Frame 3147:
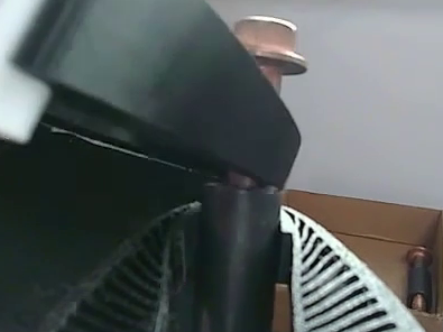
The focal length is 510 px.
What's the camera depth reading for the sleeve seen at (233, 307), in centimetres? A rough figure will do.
approximately 12 cm
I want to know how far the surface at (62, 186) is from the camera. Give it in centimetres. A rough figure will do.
approximately 70 cm
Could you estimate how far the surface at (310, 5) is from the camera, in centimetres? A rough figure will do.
approximately 50 cm
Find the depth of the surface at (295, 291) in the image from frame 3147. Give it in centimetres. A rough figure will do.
approximately 10 cm
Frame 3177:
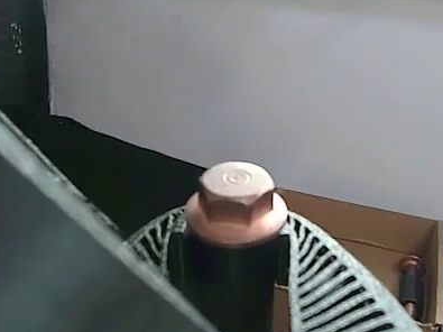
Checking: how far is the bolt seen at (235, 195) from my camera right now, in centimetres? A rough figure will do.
approximately 11 cm
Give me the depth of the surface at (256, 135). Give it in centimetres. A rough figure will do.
approximately 57 cm
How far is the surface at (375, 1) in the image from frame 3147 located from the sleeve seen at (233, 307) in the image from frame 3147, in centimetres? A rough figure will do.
approximately 41 cm
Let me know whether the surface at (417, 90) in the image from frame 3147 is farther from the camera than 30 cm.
yes
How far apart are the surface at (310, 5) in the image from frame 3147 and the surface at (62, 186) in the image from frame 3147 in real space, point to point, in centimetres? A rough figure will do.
approximately 41 cm
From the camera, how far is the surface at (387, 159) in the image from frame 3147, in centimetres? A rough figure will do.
approximately 50 cm
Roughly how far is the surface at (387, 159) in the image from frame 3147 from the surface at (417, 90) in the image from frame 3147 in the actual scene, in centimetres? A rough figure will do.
approximately 8 cm
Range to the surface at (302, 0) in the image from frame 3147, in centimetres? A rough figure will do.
approximately 50 cm
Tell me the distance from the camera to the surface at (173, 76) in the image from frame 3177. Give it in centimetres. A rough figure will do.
approximately 62 cm
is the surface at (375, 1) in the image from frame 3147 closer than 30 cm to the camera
no
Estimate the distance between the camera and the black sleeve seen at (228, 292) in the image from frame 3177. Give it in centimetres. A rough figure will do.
approximately 12 cm
